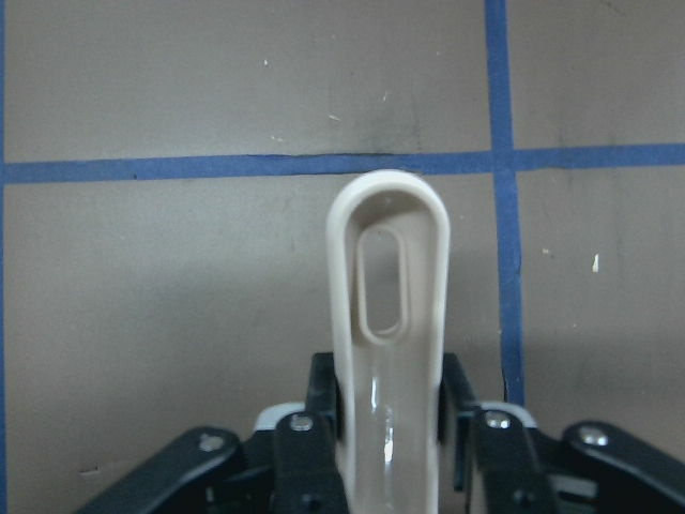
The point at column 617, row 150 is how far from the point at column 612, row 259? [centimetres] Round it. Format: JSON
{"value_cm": 5}
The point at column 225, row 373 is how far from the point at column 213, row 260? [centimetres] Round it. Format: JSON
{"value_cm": 5}
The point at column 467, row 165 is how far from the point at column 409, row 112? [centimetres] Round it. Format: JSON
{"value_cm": 4}
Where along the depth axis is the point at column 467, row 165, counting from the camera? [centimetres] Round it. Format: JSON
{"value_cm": 23}
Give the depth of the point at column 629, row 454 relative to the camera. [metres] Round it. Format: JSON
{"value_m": 0.10}
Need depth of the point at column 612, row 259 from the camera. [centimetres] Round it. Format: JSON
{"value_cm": 22}
